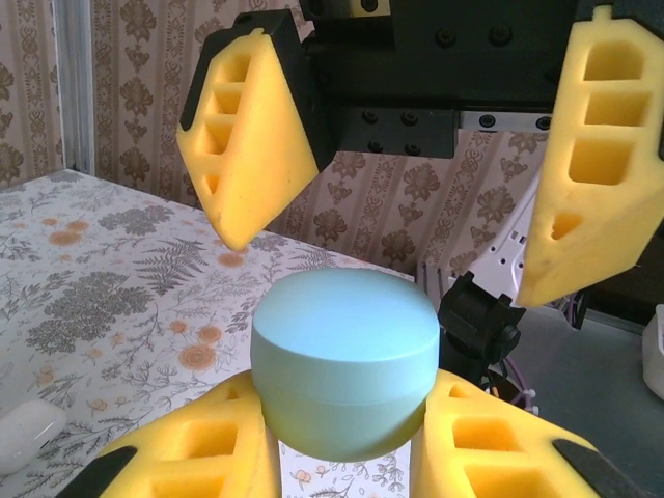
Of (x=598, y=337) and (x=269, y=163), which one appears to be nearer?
(x=269, y=163)

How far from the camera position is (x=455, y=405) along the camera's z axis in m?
0.07

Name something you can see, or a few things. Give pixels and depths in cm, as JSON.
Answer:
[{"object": "teal pebble-shaped charging case", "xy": [344, 358], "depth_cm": 6.7}]

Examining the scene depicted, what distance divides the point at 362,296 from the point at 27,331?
0.48 metres

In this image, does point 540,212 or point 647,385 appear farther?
point 647,385

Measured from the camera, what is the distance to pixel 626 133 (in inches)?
3.13

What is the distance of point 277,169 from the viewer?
13.8 cm

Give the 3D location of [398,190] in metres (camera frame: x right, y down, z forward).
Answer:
(0.118, -0.110, 0.753)

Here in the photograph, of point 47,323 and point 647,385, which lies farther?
point 647,385

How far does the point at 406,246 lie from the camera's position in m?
0.80

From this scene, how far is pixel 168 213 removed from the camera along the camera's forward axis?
733mm

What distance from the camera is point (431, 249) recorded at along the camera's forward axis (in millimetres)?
792

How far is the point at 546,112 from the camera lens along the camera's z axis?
13.9cm

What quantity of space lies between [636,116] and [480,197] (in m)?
0.68

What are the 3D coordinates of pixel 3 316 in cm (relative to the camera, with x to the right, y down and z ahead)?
(-36.3, 7.4, 43.7)

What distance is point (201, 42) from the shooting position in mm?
705

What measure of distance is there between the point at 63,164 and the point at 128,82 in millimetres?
224

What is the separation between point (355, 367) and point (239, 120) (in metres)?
0.08
